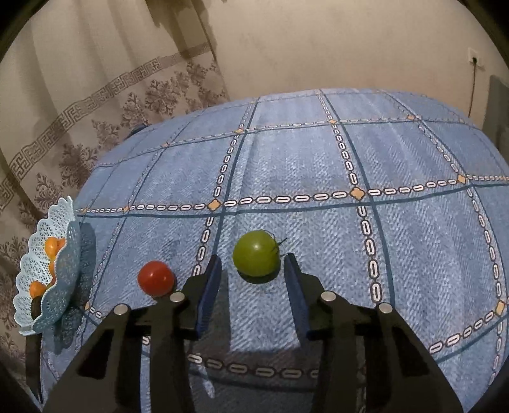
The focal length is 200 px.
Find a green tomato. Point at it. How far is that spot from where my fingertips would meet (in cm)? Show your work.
Where the fingertips would meet: pixel (254, 263), depth ≈ 12.9 cm
Green tomato: pixel (257, 251), depth ≈ 11.0 cm
Forward = object depth − fingertip depth = 11.0 − 12.9 = -1.9 cm
Right of the fingertips ≈ 0.1 cm
Down from the fingertips ≈ -1.3 cm
Total distance = √(forward² + right² + down²) = √((-1.9)² + 0.1² + (-1.3)²) = 2.3 cm
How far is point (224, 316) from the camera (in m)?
0.113
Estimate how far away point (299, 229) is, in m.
0.140
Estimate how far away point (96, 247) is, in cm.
18.2
